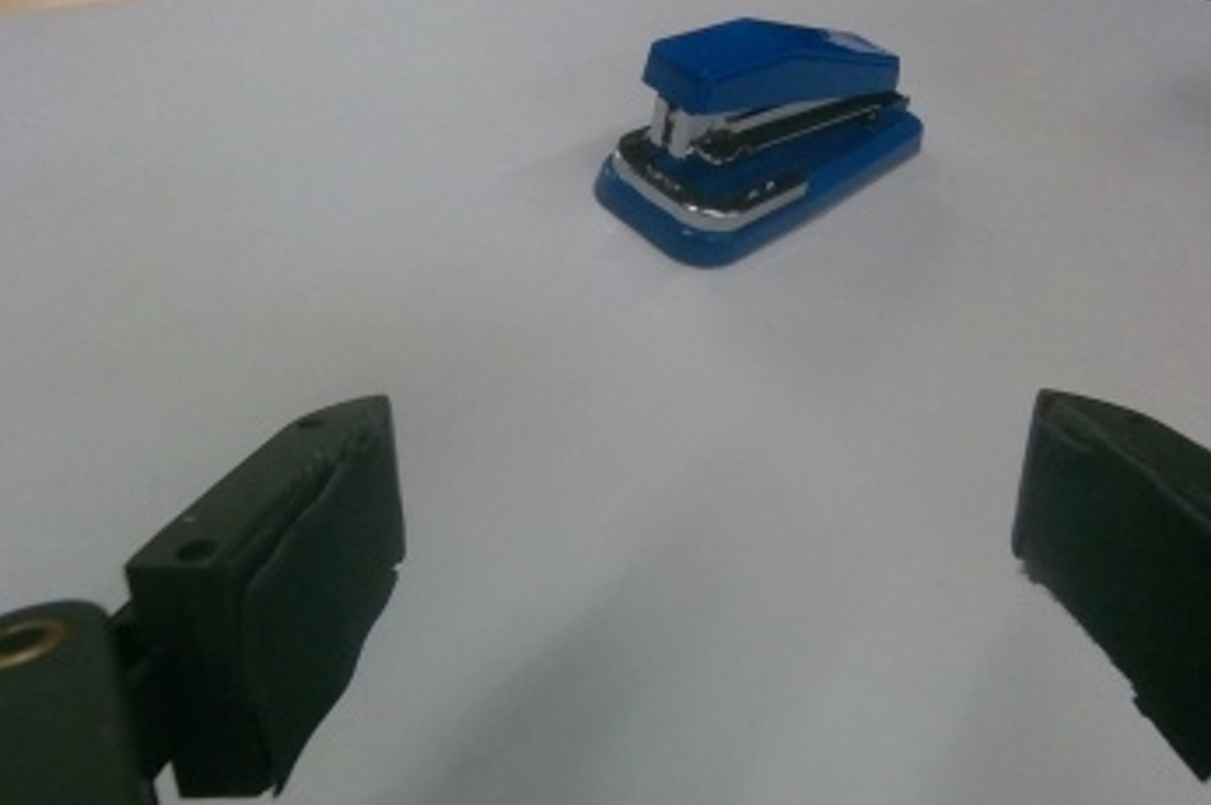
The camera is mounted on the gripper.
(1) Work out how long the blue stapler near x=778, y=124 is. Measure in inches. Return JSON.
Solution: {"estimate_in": 4.2}
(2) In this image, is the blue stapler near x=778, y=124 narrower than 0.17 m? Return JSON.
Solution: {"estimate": true}
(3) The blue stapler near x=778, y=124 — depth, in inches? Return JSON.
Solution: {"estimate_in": 9.9}
